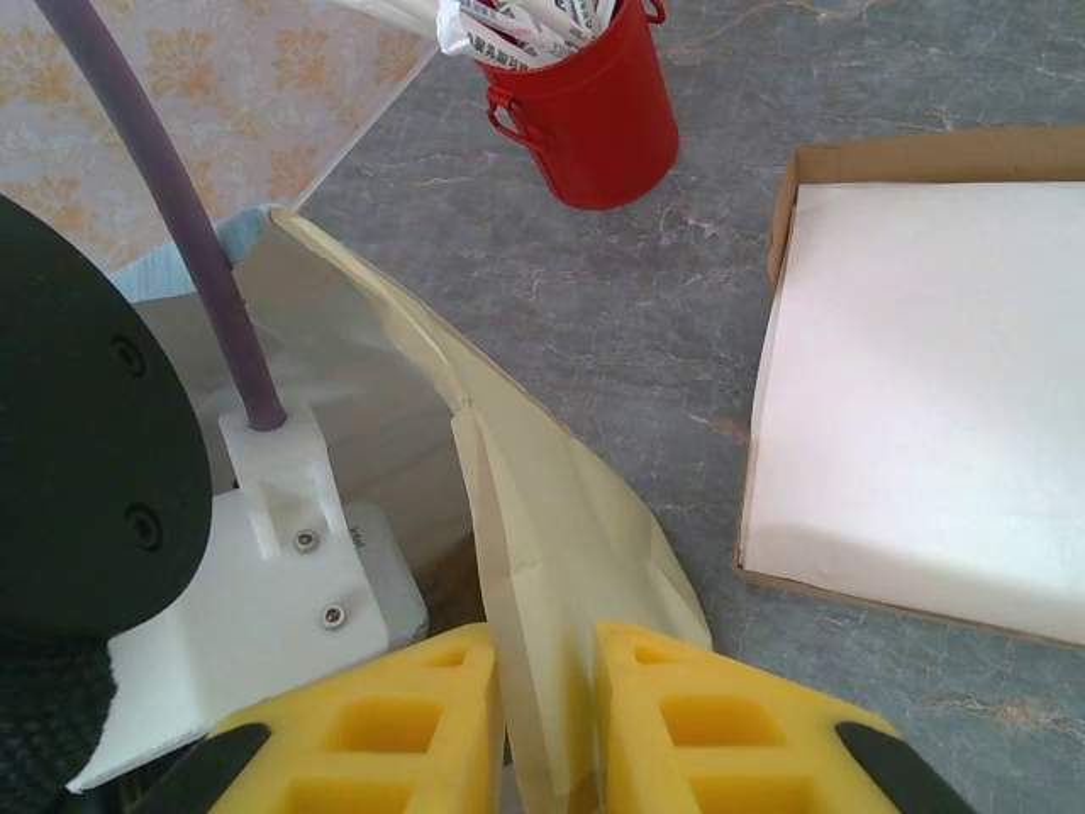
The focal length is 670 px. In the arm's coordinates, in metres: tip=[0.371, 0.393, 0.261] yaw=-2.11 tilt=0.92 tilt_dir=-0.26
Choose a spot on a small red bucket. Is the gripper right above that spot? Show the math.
Small red bucket: pixel (594, 117)
Going straight down, the gripper lands at: (551, 650)
Gap right in the image ≈ -0.033 m (measured in the arm's xy plane; from this camera angle, the point appears right of the landing spot)
Gap up in the image ≈ 0.275 m
Image right, in the arm's axes = (cos(yaw), sin(yaw)) = (cos(-2.11), sin(-2.11)) = (-0.513, -0.858)
Image up, in the arm's axes = (-sin(yaw), cos(yaw)) = (0.858, -0.513)
Move = gap right × image right + gap up × image up = -0.033 × (-0.513, -0.858) + 0.275 × (0.858, -0.513) = (0.253, -0.113) m
Goal = tip + move = (0.371, 0.393) + (0.253, -0.113) = (0.624, 0.280) m
Length of the move = √(0.253² + (-0.113)²) = 0.277 m
Lined up (within 0.02 m)? 0.277 ≥ 0.02, so no
